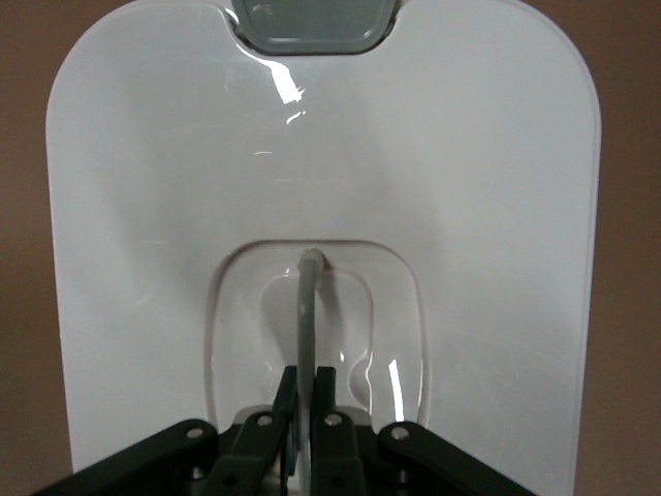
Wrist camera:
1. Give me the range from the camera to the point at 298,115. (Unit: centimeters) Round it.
16
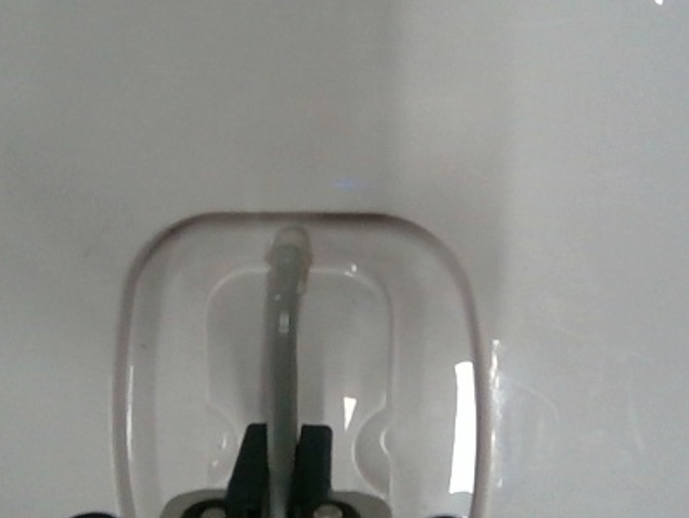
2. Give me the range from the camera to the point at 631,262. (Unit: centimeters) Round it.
17
